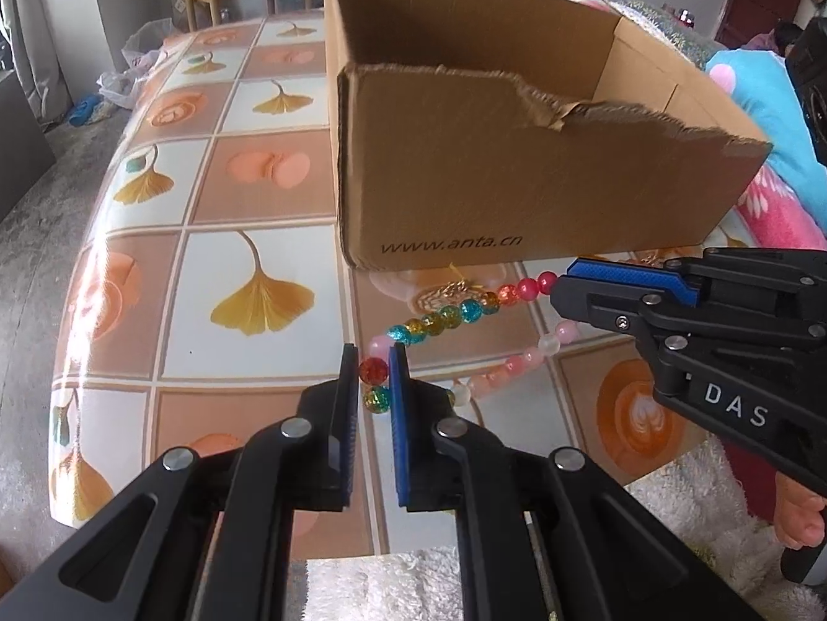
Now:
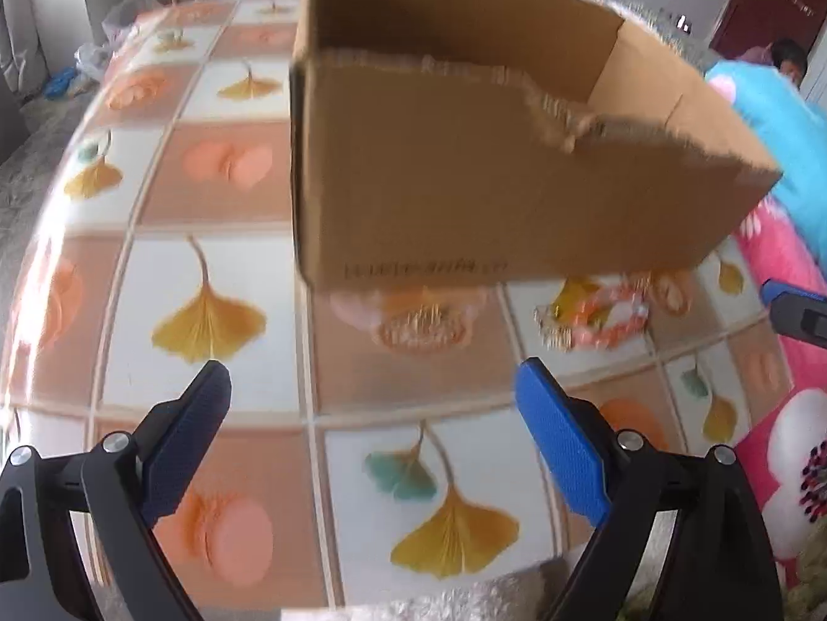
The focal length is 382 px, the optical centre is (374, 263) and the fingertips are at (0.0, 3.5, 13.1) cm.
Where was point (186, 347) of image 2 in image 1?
[242, 323]
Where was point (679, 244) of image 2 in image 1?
[678, 219]
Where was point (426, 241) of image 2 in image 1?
[450, 218]
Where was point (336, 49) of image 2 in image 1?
[370, 59]
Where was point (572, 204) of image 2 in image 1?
[570, 181]
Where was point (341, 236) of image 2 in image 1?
[379, 215]
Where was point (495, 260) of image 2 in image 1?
[510, 237]
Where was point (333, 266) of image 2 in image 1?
[371, 242]
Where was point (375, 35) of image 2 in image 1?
[398, 48]
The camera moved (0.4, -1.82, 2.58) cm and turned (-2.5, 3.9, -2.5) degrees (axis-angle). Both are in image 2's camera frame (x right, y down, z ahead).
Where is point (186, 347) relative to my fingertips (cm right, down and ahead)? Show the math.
Match in image 1: (242, 323)
Lens distortion: too large to triangulate
Depth by eye ≈ 14.8 cm
Right of the camera ≈ -8.2 cm
Down from the camera ≈ 3.7 cm
From the fingertips = (right, down, depth) - fingertips = (-8.2, 3.7, 14.8) - (0.0, 3.5, 13.1) = (-8.2, 0.2, 1.7) cm
Is that point where the fingertips would close? no
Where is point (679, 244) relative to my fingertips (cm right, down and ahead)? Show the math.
Match in image 1: (678, 219)
Lens distortion: too large to triangulate
Depth by eye ≈ 18.3 cm
Right of the camera ≈ 19.1 cm
Down from the camera ≈ -1.2 cm
From the fingertips = (right, down, depth) - fingertips = (19.1, -1.2, 18.3) - (0.0, 3.5, 13.1) = (19.1, -4.7, 5.2) cm
Is that point where the fingertips would close? no
